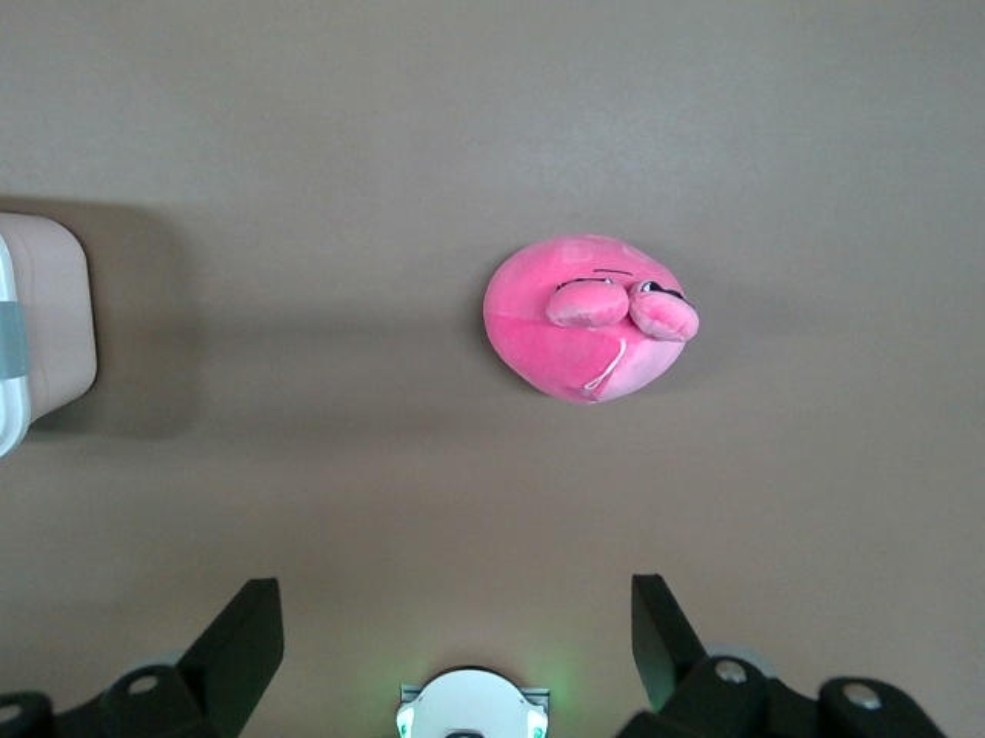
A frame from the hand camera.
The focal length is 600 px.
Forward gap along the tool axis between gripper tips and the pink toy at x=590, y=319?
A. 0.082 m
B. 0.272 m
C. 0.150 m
B.
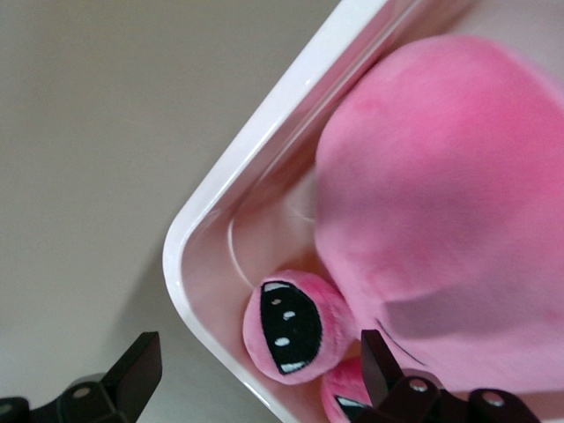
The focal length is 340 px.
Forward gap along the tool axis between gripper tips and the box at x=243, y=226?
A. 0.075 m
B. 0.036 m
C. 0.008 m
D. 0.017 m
A.
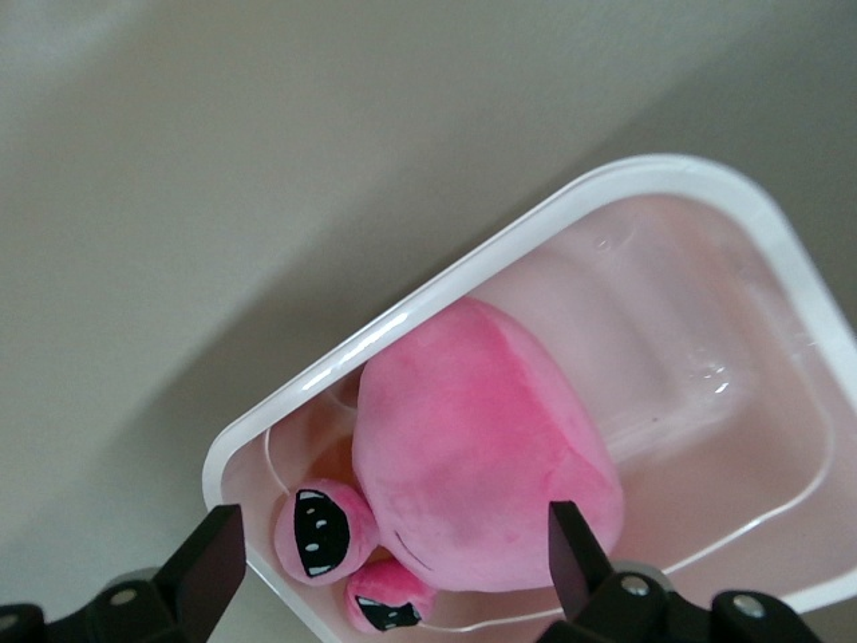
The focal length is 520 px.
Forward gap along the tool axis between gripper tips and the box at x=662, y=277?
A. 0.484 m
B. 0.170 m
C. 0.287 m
B.
